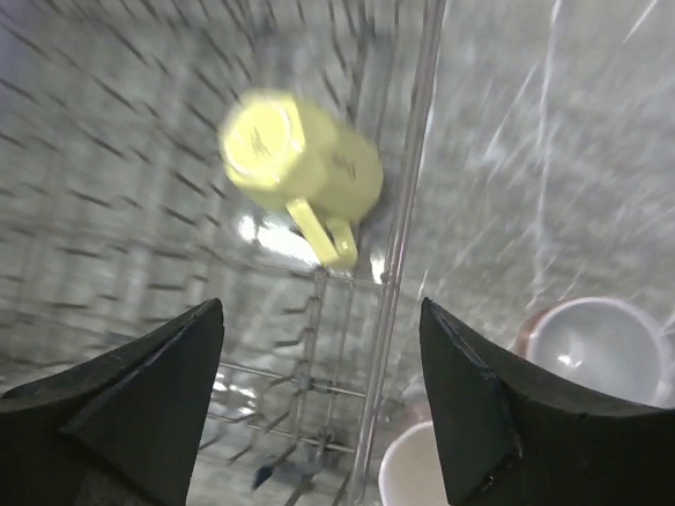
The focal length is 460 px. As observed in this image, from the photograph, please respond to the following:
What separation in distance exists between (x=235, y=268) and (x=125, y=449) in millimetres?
353

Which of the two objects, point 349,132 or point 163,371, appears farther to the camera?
point 349,132

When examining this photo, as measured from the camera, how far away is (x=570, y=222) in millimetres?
388

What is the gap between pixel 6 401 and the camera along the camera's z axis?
0.069 m

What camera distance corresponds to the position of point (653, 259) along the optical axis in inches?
14.70

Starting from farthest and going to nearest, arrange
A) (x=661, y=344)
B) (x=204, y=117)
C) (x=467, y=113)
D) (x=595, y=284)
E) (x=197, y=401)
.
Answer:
1. (x=204, y=117)
2. (x=467, y=113)
3. (x=595, y=284)
4. (x=661, y=344)
5. (x=197, y=401)

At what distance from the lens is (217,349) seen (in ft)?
0.480

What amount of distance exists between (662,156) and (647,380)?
8.28 inches

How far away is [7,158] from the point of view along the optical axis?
49.0 cm

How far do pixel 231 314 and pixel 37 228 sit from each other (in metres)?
0.238

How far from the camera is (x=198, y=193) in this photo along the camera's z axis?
448 mm

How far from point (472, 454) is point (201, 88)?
0.457 meters

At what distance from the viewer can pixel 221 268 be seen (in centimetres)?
43.4

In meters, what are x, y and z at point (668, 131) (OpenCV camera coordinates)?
(0.282, -0.104, 0.385)

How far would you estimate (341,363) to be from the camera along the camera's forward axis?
403 mm

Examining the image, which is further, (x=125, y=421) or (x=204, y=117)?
(x=204, y=117)

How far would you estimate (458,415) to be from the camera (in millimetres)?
102

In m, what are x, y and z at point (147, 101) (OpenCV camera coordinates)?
(-0.198, -0.158, 0.471)

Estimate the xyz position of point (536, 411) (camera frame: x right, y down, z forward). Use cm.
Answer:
(2.8, 2.2, 6.4)

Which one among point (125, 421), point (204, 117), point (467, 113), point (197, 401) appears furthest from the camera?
point (204, 117)

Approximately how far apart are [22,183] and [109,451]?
516 millimetres

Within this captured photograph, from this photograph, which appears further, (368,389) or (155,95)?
(155,95)

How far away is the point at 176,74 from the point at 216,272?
0.213 metres
